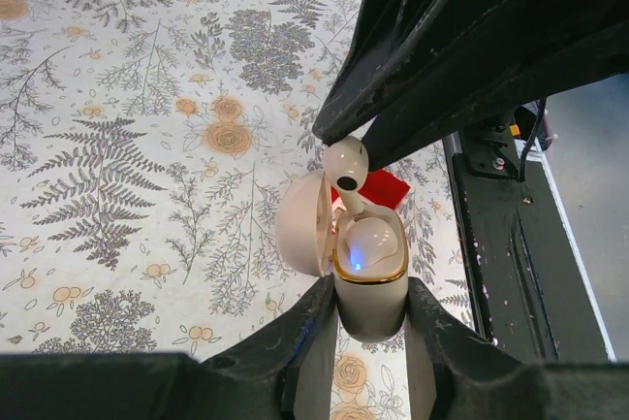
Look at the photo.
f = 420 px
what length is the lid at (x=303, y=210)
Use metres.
0.029 m.

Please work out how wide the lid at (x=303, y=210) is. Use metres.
0.016 m.

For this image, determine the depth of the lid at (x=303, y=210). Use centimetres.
11.7 cm.

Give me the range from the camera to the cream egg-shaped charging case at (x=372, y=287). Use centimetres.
11.6 cm.

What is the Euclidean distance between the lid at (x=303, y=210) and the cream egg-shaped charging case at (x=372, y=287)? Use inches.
1.1 in.

